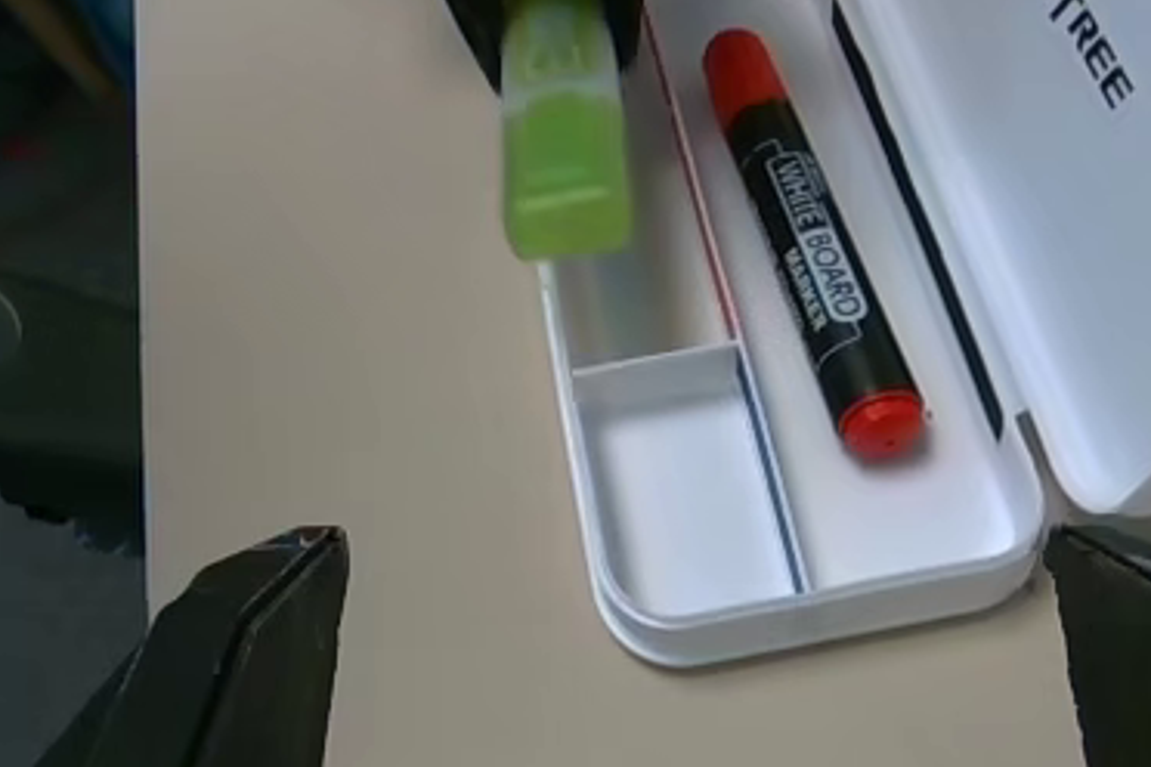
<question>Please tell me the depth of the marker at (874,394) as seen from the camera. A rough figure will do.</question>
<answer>The camera is 24 centimeters from the marker at (874,394).</answer>
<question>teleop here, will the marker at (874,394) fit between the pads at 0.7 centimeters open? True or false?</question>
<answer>false</answer>
